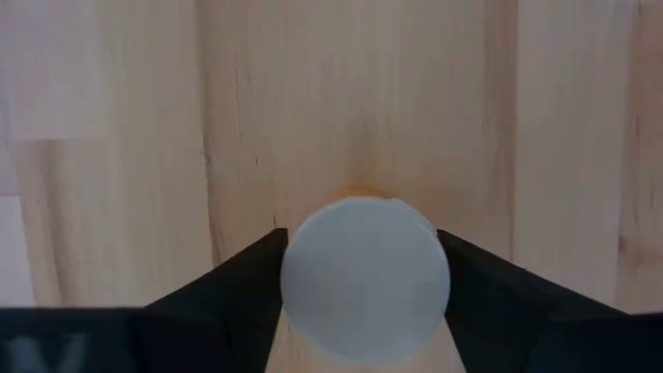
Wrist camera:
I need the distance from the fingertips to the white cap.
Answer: 22 mm.
